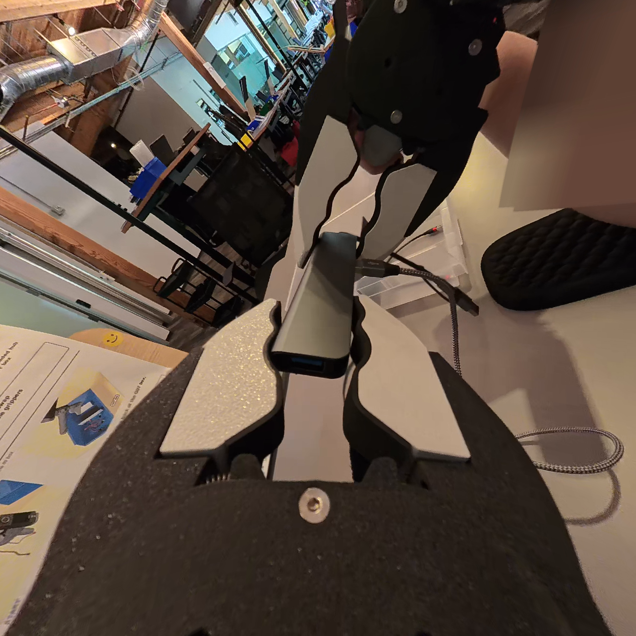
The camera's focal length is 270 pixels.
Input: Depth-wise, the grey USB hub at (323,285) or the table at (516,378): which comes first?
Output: The grey USB hub is in front.
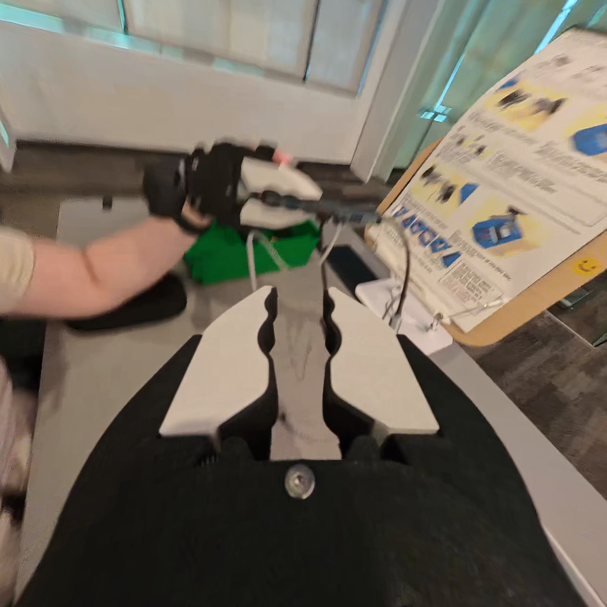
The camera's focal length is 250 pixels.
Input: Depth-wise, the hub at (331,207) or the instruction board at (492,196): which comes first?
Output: The hub is in front.
